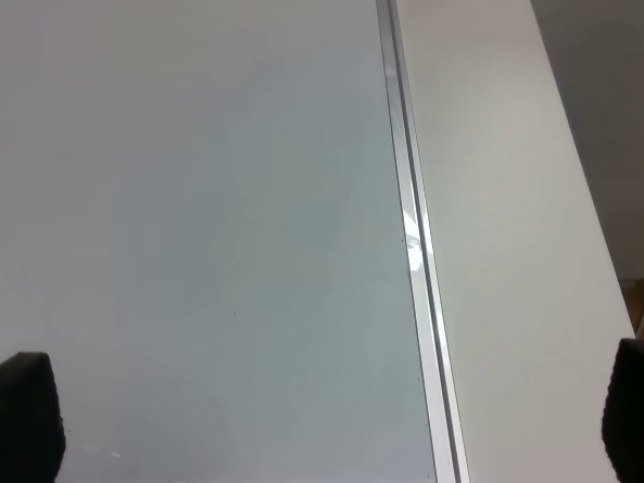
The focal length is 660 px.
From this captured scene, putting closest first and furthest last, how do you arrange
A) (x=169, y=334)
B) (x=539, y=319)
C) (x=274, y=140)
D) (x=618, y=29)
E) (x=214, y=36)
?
(x=169, y=334) → (x=539, y=319) → (x=274, y=140) → (x=214, y=36) → (x=618, y=29)

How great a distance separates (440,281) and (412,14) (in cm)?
30.2

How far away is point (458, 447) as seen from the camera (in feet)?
1.287

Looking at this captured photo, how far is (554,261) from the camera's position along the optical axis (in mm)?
484

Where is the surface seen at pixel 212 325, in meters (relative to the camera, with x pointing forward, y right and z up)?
(0.416, -0.069, -0.053)

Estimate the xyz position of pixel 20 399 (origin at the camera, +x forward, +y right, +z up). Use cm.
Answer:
(10.7, -4.8, -2.5)

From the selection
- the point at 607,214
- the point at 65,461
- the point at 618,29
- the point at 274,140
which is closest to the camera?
the point at 65,461

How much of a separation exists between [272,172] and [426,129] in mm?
138

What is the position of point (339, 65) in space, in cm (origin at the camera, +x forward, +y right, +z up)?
(57.9, 1.5, 15.4)

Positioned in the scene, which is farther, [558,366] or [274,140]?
[274,140]

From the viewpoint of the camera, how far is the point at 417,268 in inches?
18.28

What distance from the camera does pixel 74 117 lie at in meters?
0.503

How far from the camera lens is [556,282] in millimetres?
473

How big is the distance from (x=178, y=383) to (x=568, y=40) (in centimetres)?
76.0

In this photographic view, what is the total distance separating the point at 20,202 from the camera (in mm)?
451

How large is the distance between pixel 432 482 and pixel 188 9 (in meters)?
0.450

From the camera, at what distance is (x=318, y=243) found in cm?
46.5

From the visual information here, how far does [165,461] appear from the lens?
36.3cm

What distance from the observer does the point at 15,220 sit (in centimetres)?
44.2

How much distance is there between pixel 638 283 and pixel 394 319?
4.213ft

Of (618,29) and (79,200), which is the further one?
(618,29)

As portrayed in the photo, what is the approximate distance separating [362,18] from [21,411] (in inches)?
22.53

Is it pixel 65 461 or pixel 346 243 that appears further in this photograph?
pixel 346 243
